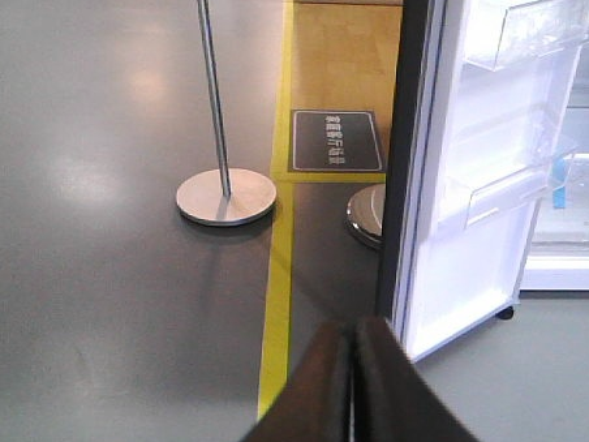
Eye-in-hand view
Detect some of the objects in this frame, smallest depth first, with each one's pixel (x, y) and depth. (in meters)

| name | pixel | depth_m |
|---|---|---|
| round metal base | [364, 218] | 1.702 |
| round metal base | [200, 198] | 1.752 |
| black floor sign | [322, 141] | 2.127 |

